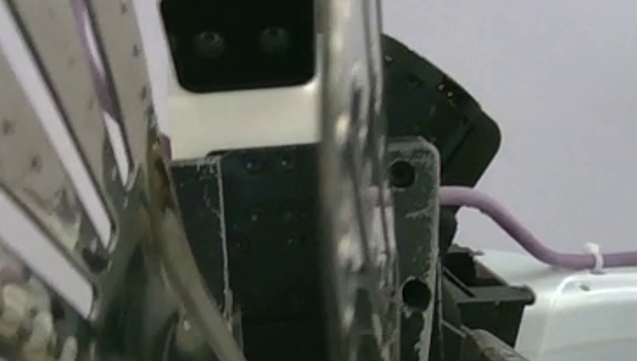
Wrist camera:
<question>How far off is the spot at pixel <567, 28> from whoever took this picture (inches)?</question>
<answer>27.5</answer>
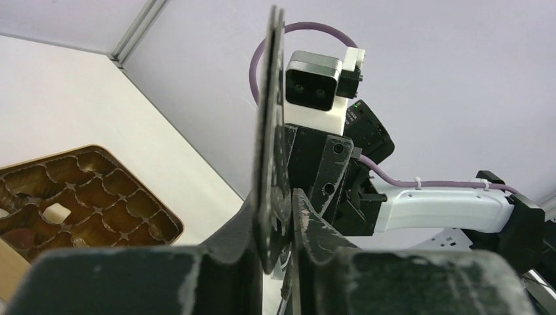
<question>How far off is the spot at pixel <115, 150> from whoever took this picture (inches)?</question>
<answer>19.9</answer>
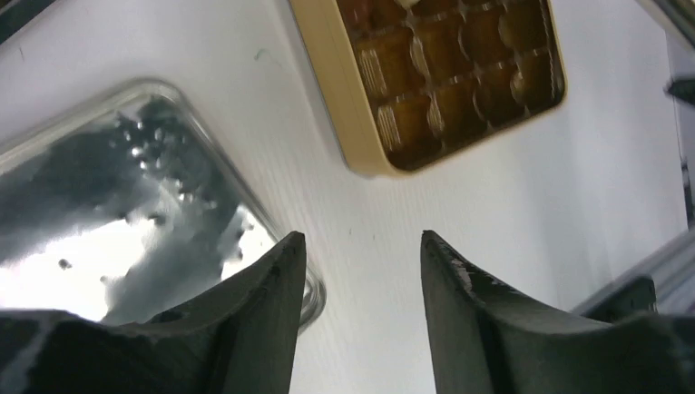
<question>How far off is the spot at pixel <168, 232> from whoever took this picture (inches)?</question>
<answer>9.3</answer>
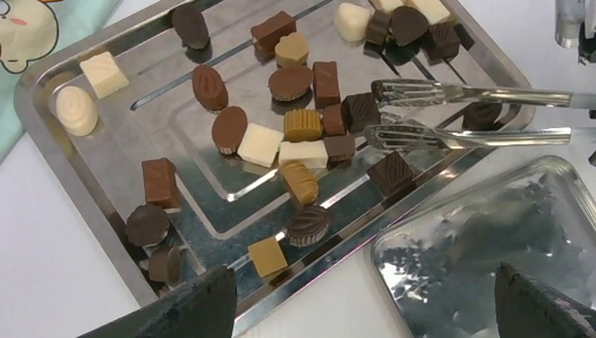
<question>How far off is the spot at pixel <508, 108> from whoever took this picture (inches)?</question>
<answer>15.6</answer>
